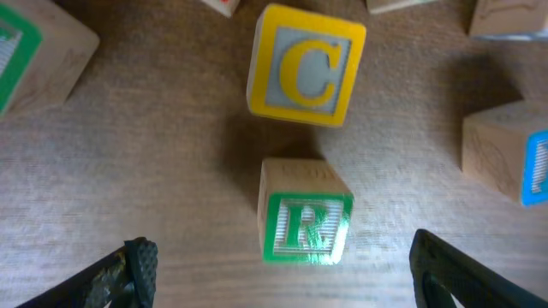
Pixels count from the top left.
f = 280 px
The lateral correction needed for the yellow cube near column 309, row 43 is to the right.
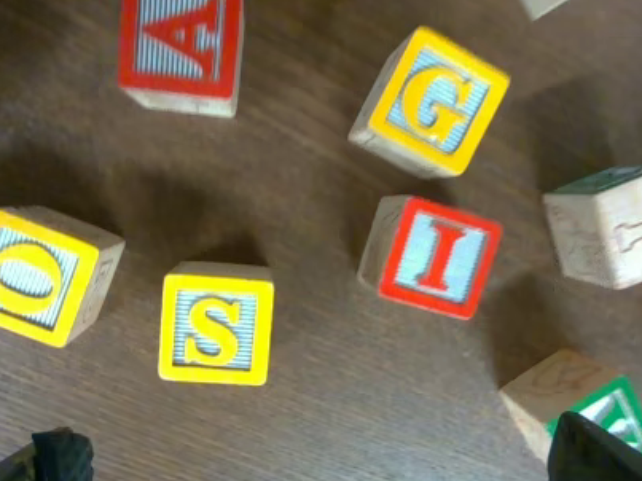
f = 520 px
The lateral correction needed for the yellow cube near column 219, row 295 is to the left.
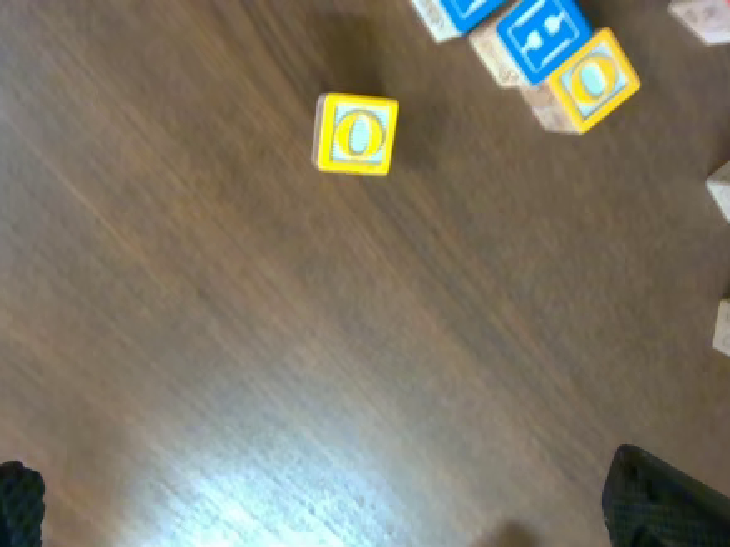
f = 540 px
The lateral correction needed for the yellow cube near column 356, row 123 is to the right.
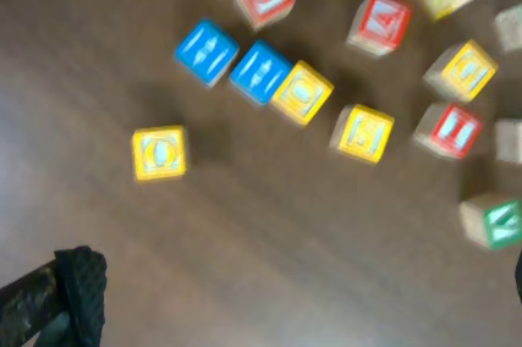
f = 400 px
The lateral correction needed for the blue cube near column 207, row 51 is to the left.
